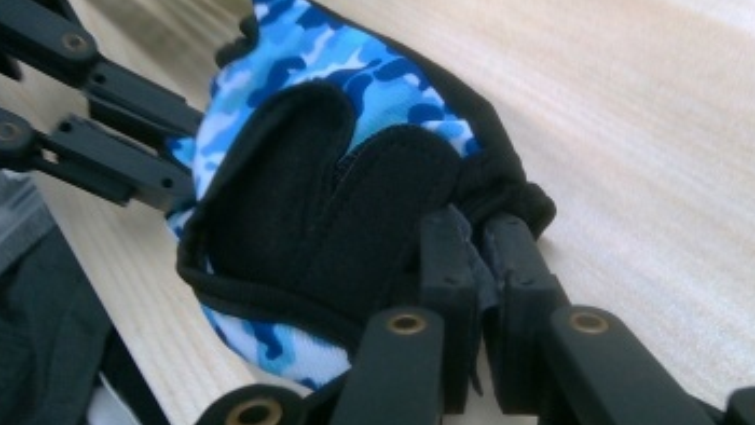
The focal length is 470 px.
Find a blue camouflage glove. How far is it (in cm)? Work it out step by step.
Pixel: (350, 141)
Edges: (259, 363), (424, 61)
Apparent span = sqrt((424 - 259)^2 + (363 - 61)^2) = 344 px
True span: about 7.1 cm
Depth = focal length * true span / apparent span = 470 * 7.1 / 344 = 9.7 cm
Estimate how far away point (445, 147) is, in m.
0.093
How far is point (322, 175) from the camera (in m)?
0.095
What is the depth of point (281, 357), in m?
0.091
